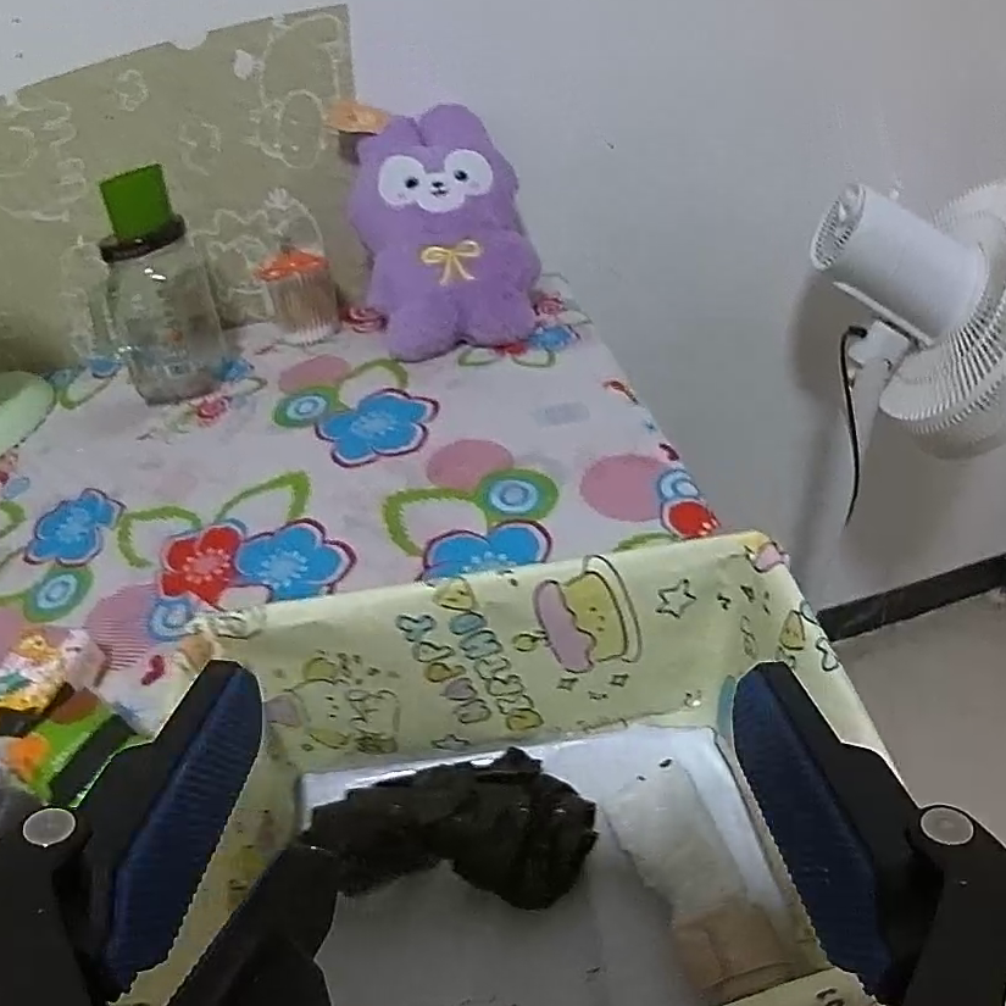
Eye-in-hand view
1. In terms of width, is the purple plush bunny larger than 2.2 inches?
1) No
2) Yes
2
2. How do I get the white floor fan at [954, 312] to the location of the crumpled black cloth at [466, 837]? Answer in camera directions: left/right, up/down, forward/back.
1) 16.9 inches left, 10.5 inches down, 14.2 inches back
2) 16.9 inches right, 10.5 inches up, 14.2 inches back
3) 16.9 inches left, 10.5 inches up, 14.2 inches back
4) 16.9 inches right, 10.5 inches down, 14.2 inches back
1
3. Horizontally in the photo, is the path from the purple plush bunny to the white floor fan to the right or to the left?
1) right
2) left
1
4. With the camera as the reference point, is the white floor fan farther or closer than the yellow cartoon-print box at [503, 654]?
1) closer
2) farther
2
